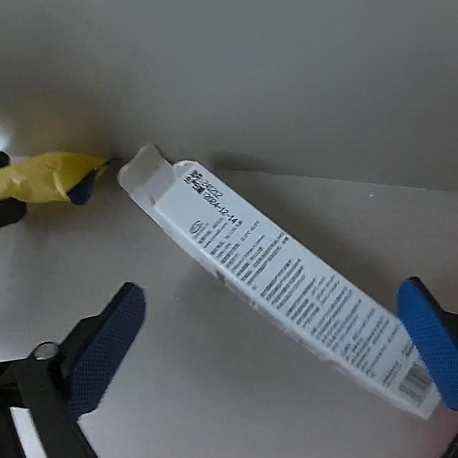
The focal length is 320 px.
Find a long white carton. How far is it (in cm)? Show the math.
Position in the image: (285, 287)
Endpoints: (262, 311), (309, 250)
Span in the image = sqrt((309 - 262)^2 + (311 - 250)^2) = 77 px
True span ≈ 2.7 cm
Distance = focal length * true span / span in the image = 320 * 2.7 / 77 = 11.2 cm
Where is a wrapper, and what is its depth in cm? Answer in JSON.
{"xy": [19, 184], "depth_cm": 12.0}
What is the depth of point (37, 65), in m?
0.10
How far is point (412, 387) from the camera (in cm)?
9.2
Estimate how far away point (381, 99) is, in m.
0.11
